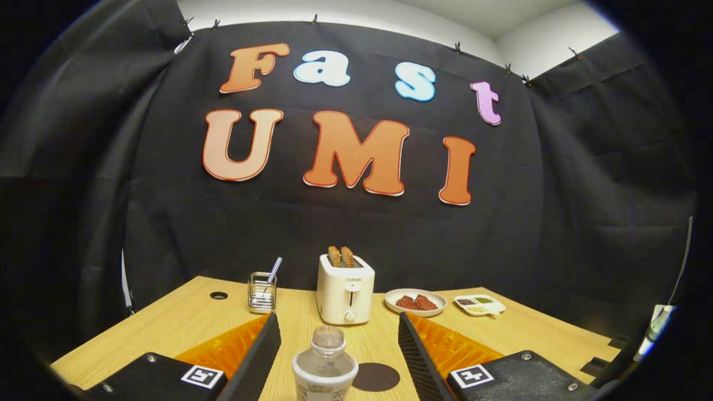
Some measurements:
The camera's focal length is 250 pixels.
### What is the distance between the camera and the dark round coaster at x=377, y=378? [centimetres] A rough figure will do. Return JSON.
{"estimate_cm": 29}

### What is the distance between the camera and the point at x=274, y=366? [centimetres] A rough figure will do. Return JSON.
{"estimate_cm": 29}

### What is the distance between the camera and the small divided dish at x=479, y=305? [centimetres] A rough figure will do. Return JSON.
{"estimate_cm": 60}

### What is the distance between the camera and the wooden table at x=531, y=334? [centimetres] A rough figure will do. Return JSON.
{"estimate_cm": 39}

### What is the distance between the camera and the spoon at x=275, y=268? [centimetres] A rough figure will do. Return JSON.
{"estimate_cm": 57}

### What is the distance between the camera and the white toaster at x=346, y=287? [centimetres] A rough figure will do. Return JSON.
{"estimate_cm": 48}

### At what distance from the camera does the point at x=267, y=104 appear? [centimetres] A rough figure will do. Return JSON.
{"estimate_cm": 76}

